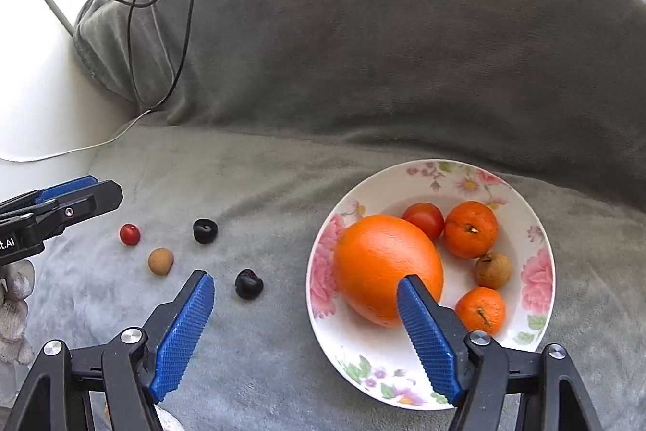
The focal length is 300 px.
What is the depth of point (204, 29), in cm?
25.1
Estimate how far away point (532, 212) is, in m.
0.170
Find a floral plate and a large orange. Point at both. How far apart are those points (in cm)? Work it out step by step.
Floral plate: pixel (349, 358), depth: about 17.1 cm
Large orange: pixel (385, 266), depth: about 15.9 cm
Difference across the image: about 6.7 cm
Depth difference = 17.1 - 15.9 = 1.2 cm
Total distance = sqrt(difference across the image^2 + depth difference^2) = sqrt(6.7^2 + 1.2^2) = 6.8 cm
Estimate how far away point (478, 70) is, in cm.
17.9
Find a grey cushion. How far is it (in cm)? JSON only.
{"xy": [282, 425], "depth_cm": 17.5}
